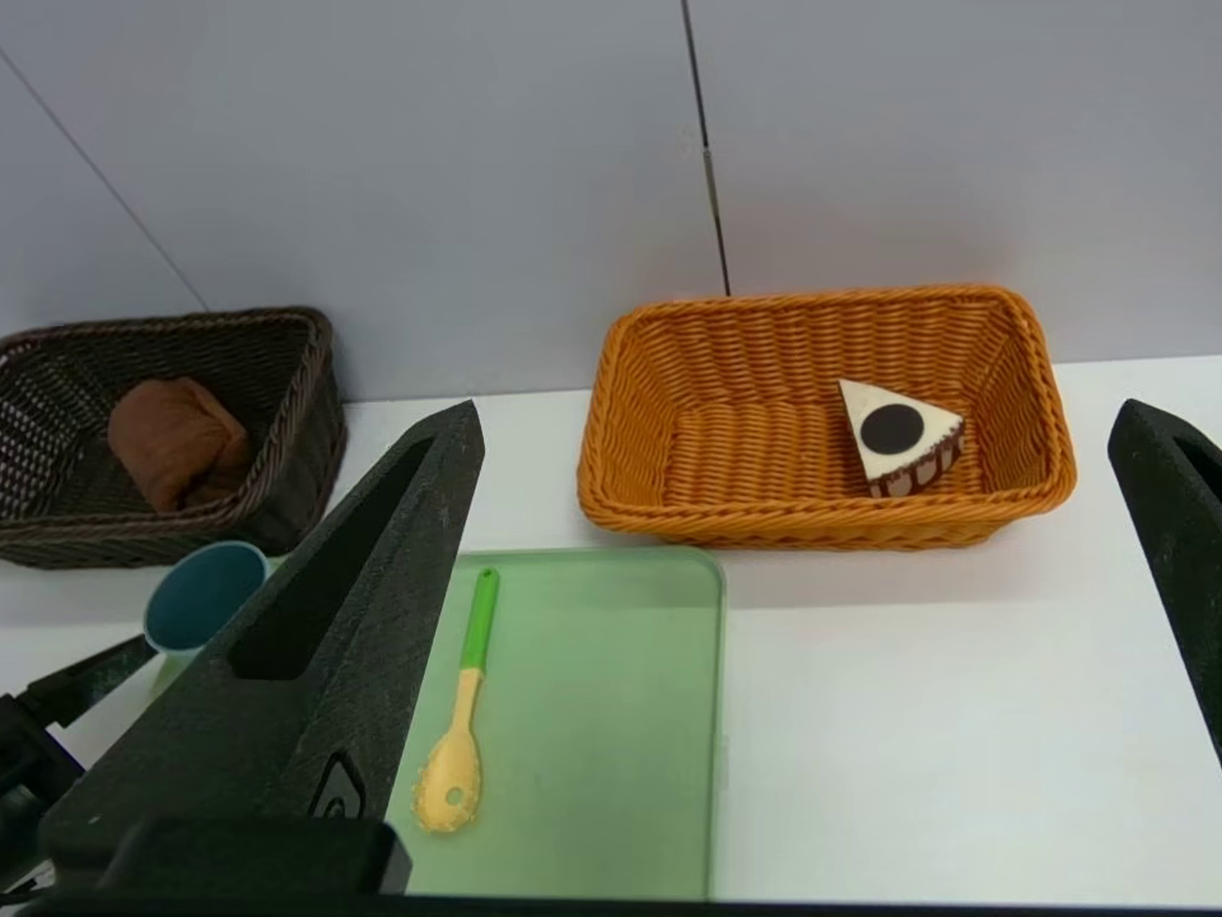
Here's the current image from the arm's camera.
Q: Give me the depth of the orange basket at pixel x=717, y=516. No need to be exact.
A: The camera is 48 cm from the orange basket at pixel x=717, y=516.
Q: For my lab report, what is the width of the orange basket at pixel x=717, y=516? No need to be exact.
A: Best guess: 18 cm.
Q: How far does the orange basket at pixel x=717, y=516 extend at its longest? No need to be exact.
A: About 30 cm, I think.
